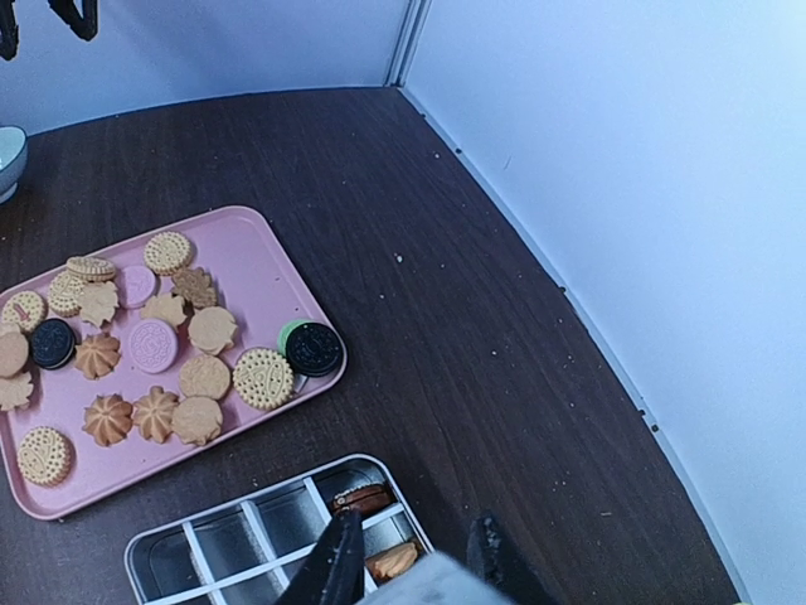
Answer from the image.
is the pink tray at pixel 258,282 left of your jaws?
[A] Yes
[B] No
-> [A]
If the gripper travels 20 cm the way it's pointing, do its fingertips pass the point level with the pink tray at pixel 258,282?
[A] Yes
[B] No
-> [B]
Which direction must the round golden cookie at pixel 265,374 be moved, horizontally, to be centred in the photograph?
[A] right
[B] left
-> [A]
On the screen, which way vertically is the pink tray at pixel 258,282 from the round golden cookie? Up or down?
[A] up
[B] down
-> [A]
